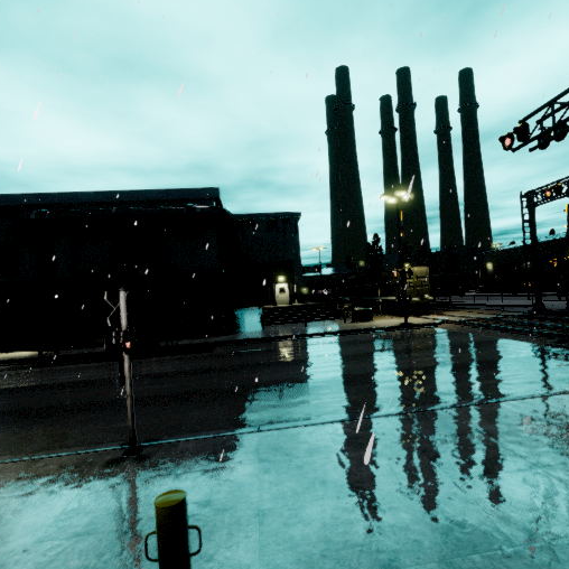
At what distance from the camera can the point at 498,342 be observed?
15.6m

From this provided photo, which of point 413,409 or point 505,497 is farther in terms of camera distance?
point 413,409

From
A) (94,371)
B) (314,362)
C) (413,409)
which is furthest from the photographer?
(94,371)

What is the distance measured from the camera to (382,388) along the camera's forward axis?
9937mm

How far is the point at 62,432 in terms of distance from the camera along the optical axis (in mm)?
8628

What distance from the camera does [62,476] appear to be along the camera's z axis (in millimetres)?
5742

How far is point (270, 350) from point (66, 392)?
29.9ft

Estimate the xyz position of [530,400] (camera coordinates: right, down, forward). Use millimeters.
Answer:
(5143, 2439, 7118)

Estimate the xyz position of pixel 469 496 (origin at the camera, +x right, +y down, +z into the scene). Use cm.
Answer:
(222, 255, 410)

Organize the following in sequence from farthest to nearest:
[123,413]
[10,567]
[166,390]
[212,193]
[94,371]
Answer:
[212,193], [94,371], [166,390], [123,413], [10,567]

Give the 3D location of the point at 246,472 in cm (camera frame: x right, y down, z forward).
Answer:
(-53, 278, 527)

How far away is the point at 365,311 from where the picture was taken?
90.2 ft

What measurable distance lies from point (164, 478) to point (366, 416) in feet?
12.6

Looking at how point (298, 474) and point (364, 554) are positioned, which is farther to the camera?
point (298, 474)

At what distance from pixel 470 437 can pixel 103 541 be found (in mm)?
5334

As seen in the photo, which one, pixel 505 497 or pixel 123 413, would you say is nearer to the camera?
pixel 505 497

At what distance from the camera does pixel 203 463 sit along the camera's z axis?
5.72 m

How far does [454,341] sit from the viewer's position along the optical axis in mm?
16897

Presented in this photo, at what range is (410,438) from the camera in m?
5.86

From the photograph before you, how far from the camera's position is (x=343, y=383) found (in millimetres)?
10803

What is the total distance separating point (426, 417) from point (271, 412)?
144 inches

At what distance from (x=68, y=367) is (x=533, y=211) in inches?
1232

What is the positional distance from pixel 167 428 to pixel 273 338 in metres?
14.4
